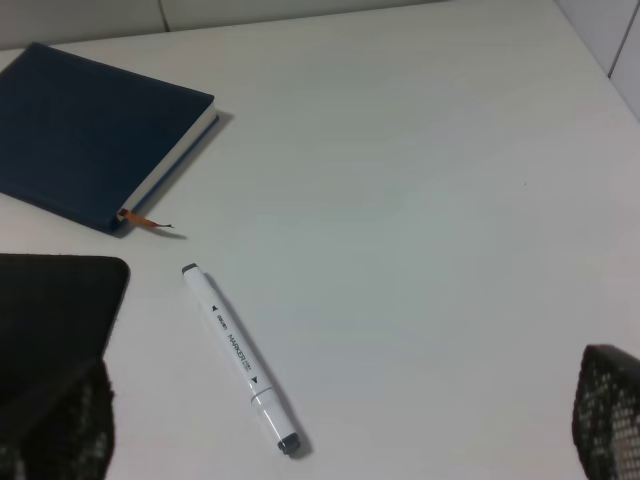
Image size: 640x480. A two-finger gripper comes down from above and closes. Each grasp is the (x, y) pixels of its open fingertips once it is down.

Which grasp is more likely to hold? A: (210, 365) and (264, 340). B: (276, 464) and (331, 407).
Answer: A

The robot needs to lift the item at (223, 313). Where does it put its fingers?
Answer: [[213, 366], [262, 340]]

